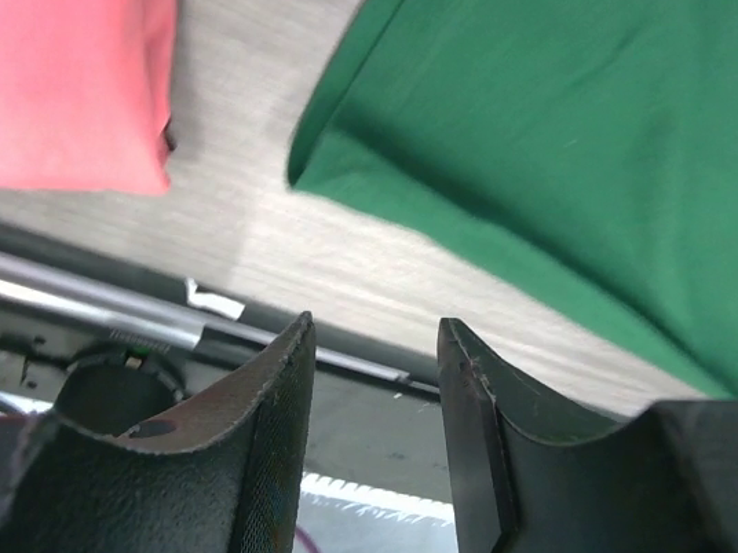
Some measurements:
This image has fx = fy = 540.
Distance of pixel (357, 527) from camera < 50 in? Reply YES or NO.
YES
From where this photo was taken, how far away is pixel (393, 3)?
Depth: 8.3 in.
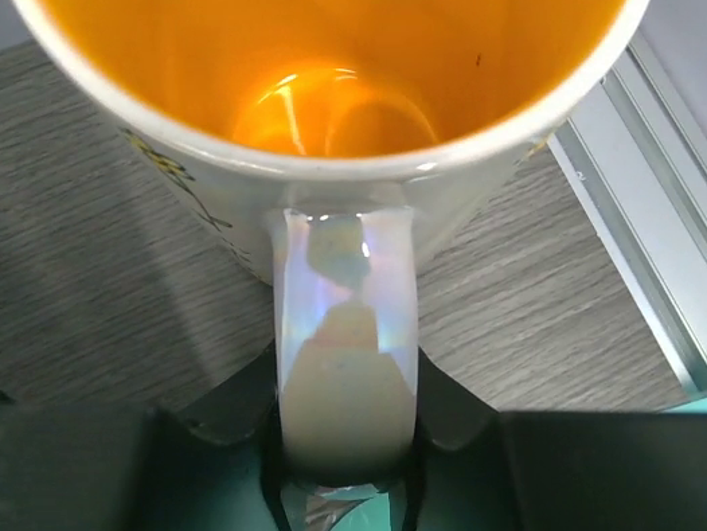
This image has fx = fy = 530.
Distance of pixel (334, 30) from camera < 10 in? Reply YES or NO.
YES
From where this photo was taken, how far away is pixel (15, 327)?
Depth: 6.7 in.
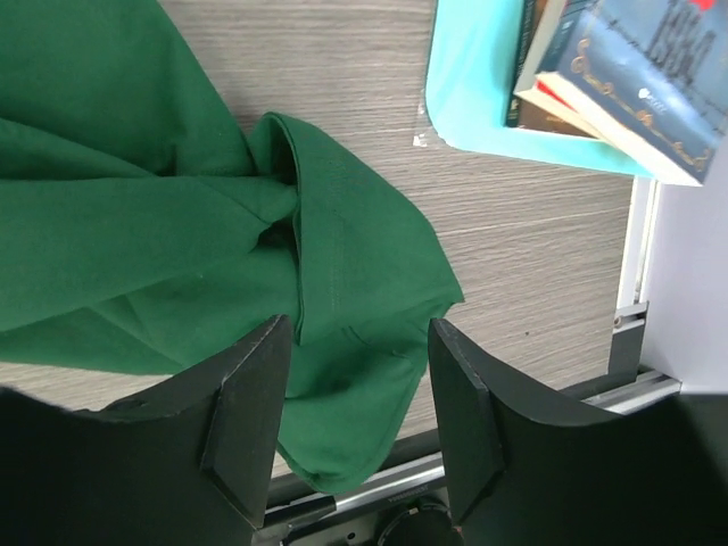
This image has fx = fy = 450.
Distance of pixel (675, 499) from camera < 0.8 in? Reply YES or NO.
NO
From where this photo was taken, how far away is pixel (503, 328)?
Depth: 13.4 in.
